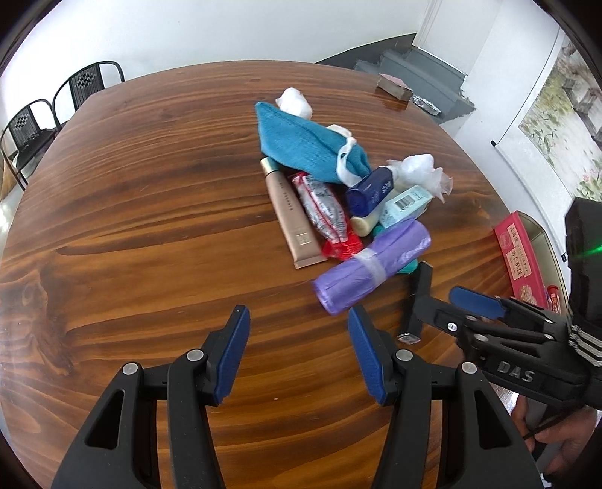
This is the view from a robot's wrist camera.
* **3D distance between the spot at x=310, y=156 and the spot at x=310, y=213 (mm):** 52
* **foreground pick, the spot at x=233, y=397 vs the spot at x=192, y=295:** spot at x=233, y=397
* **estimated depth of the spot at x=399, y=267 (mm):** 173
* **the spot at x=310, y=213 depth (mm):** 206
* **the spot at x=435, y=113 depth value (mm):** 1003
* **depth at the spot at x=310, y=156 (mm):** 195
